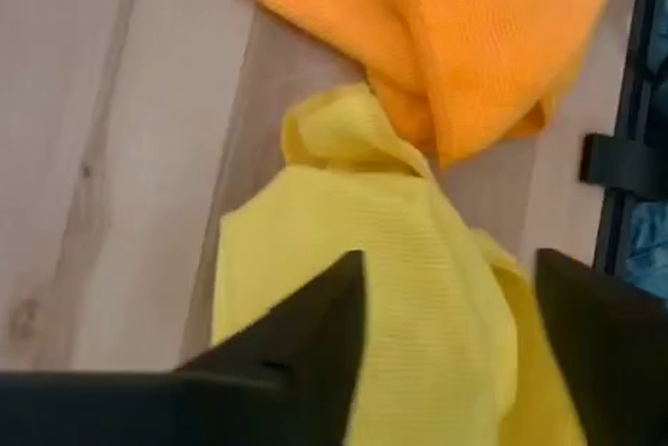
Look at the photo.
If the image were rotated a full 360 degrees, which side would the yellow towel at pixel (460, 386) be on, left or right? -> Right.
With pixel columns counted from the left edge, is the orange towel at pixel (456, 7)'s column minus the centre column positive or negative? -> Positive.
